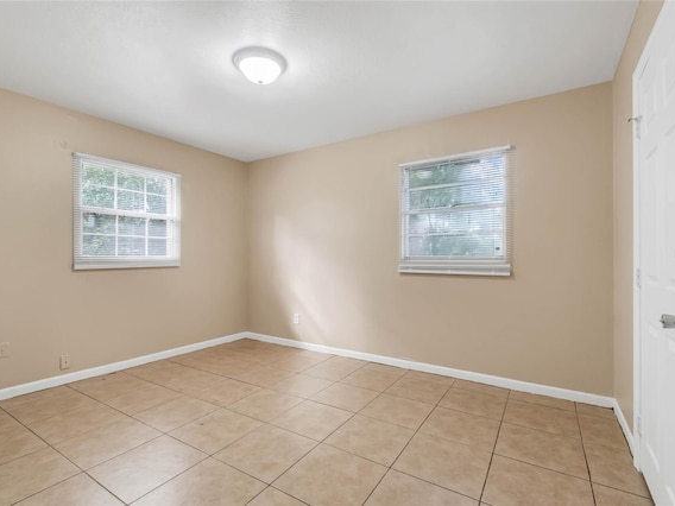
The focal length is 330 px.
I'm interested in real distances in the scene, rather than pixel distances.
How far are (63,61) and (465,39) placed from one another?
281 centimetres

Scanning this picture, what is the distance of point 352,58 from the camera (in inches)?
93.6

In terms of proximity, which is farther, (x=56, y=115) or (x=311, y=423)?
(x=56, y=115)

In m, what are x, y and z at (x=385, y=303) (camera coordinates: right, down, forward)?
(0.54, 0.57, 3.74)

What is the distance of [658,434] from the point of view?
151 cm

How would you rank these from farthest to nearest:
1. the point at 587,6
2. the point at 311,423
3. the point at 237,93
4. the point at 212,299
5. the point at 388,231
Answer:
the point at 212,299 > the point at 388,231 > the point at 237,93 > the point at 311,423 > the point at 587,6

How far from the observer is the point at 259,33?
2.11 meters

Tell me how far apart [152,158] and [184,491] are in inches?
136

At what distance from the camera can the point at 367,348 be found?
12.7ft

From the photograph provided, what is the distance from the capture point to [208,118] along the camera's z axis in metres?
3.41

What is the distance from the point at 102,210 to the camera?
342 centimetres

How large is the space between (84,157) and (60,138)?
24cm

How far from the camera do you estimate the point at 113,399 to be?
2807 mm

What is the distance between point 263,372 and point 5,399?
83.5 inches

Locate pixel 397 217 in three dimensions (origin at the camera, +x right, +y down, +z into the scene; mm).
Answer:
(661, -385, 3676)

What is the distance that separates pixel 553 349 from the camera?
285 cm

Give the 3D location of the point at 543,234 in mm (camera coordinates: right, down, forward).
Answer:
(1787, -158, 2897)

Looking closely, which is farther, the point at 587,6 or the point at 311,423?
the point at 311,423

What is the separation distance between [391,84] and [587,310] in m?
2.44

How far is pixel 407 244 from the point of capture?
365 centimetres

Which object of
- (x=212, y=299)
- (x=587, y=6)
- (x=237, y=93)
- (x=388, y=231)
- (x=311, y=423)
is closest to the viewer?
(x=587, y=6)

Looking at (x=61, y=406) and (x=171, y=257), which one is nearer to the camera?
(x=61, y=406)

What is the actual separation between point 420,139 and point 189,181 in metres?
2.87
